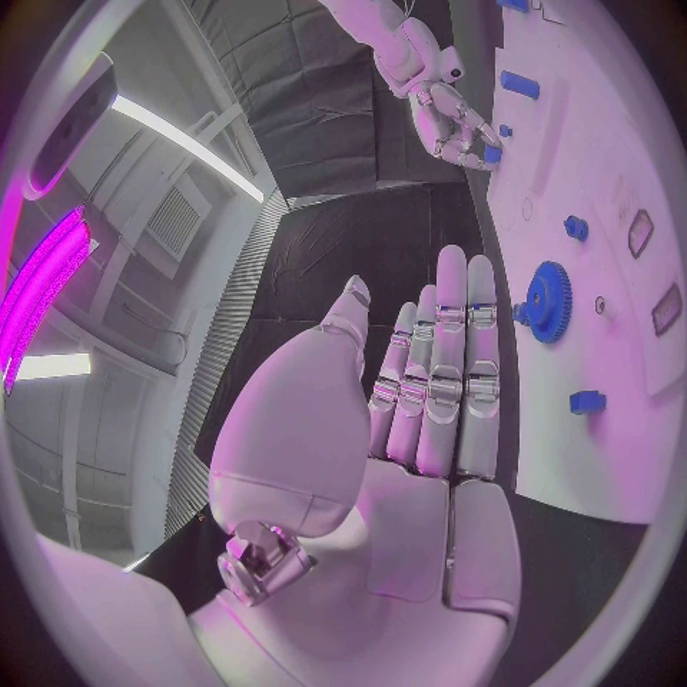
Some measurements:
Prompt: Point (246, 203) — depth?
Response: 76.4 in

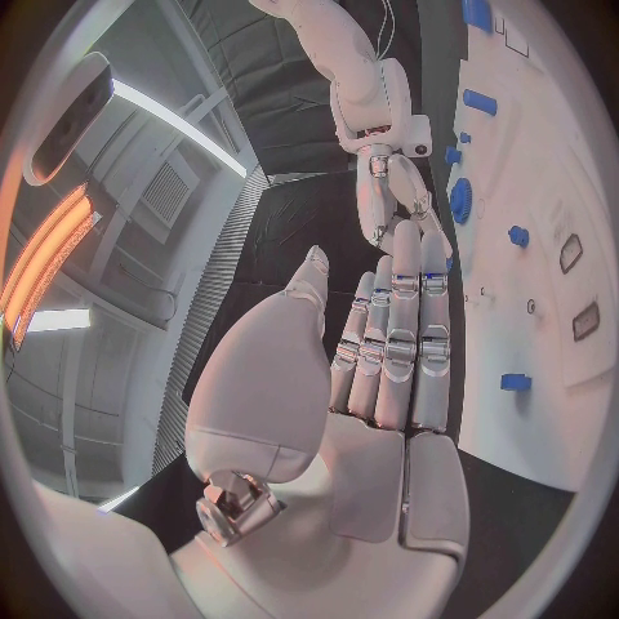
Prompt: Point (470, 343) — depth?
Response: 6.7 in

